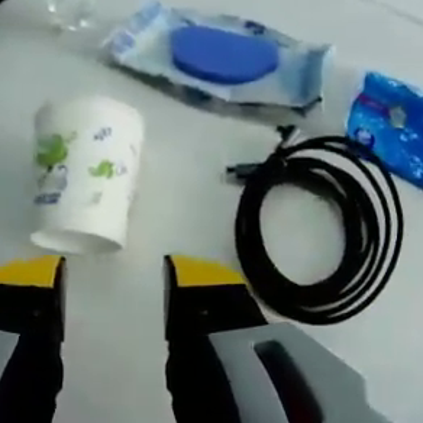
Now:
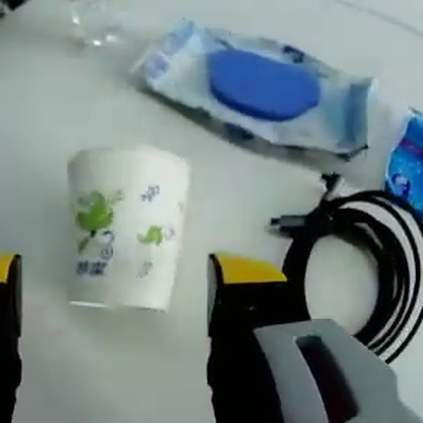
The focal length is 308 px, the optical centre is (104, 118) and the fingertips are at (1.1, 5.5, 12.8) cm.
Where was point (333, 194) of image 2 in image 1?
[288, 143]
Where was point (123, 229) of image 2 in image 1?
[76, 164]
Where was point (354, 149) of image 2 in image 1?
[308, 103]
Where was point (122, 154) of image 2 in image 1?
[79, 103]
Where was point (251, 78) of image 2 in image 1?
[211, 49]
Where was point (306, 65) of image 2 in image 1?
[266, 37]
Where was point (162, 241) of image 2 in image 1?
[113, 175]
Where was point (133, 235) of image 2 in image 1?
[85, 169]
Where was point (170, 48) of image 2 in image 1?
[136, 27]
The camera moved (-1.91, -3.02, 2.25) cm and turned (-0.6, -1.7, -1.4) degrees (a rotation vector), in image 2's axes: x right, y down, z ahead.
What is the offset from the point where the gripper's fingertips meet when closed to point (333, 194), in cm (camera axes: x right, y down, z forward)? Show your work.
Same point in image 1: (288, 143)
Lens distortion: too large to triangulate
Depth by eye: about 15.2 cm
Right of the camera: about 14.6 cm
Down from the camera: about 4.9 cm
Offset = (right, down, depth) - fingertips = (14.6, 4.9, 15.2) - (1.1, 5.5, 12.8) = (13.5, -0.6, 2.4) cm
Is that point where the fingertips would close? no
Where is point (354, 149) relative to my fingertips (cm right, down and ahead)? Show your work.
Same point in image 1: (308, 103)
Lens distortion: too large to triangulate
Depth by eye: about 15.7 cm
Right of the camera: about 16.9 cm
Down from the camera: about 2.1 cm
Offset = (right, down, depth) - fingertips = (16.9, 2.1, 15.7) - (1.1, 5.5, 12.8) = (15.8, -3.4, 2.9) cm
Is that point where the fingertips would close? no
